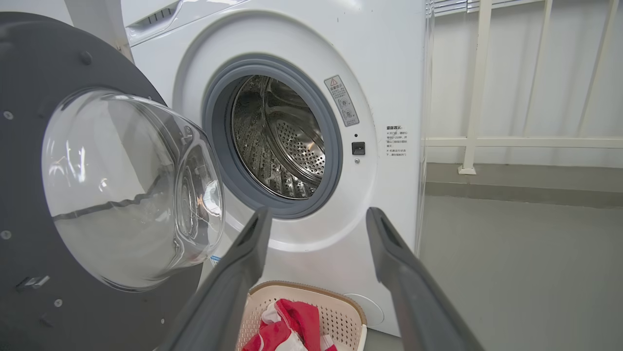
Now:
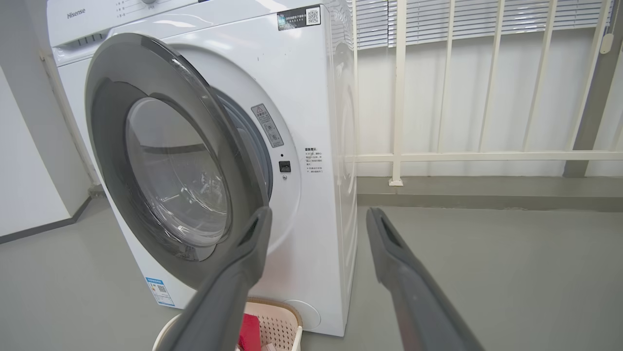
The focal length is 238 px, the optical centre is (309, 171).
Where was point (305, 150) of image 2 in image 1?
[387, 129]
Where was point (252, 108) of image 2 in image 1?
[325, 80]
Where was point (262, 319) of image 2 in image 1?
[320, 309]
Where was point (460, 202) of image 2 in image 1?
[547, 196]
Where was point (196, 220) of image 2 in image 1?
[259, 201]
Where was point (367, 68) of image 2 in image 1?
[441, 38]
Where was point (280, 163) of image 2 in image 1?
[353, 144]
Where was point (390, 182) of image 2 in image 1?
[460, 170]
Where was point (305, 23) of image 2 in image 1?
out of view
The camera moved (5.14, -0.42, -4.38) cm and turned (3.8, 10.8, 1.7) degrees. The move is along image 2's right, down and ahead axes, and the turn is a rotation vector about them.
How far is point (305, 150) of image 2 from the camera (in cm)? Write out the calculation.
Same point in image 1: (387, 129)
Lens distortion: small
Corrected for the turn = (387, 129) rotated by (-3.8, -10.8, -1.7) degrees = (338, 145)
Shift in x = 338 − 305 = 33 px
Pixels from centre = 338 − 309 = 29 px
Depth = (focal length × move right − pixels from centre × move ahead) / shift = (238 × 5.14 − 29 × (-4.38)) / 33 = (1223.32 − (-127.02)) / 33 = 1350.34 / 33 = 40.9 cm
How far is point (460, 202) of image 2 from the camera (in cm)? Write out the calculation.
Same point in image 1: (547, 196)
Lens distortion: too large to triangulate
Depth ≈ 107.6 cm
